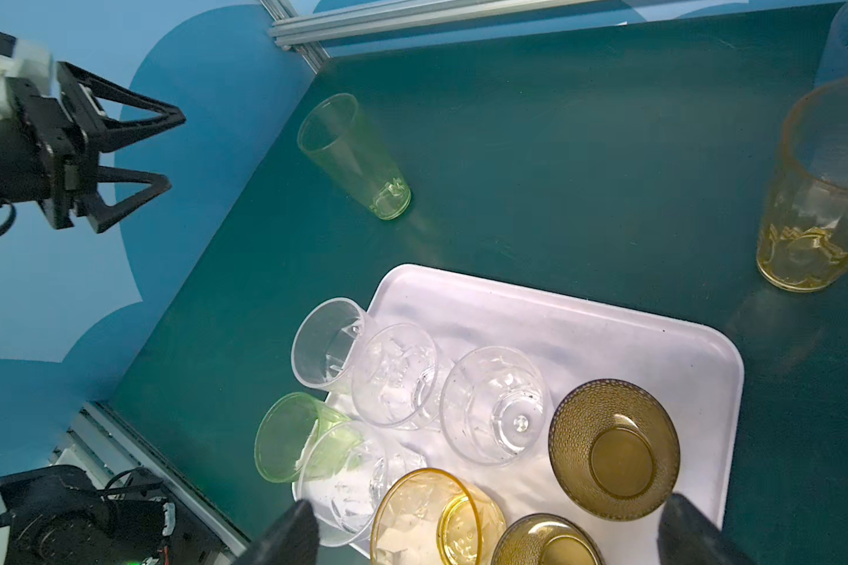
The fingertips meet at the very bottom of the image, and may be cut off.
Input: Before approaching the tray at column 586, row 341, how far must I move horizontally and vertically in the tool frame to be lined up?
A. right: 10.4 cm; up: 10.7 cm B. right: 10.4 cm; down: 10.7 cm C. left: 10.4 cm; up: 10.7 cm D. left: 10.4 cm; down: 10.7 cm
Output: B
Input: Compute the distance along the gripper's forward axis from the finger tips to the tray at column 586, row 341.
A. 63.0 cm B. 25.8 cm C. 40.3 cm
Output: B
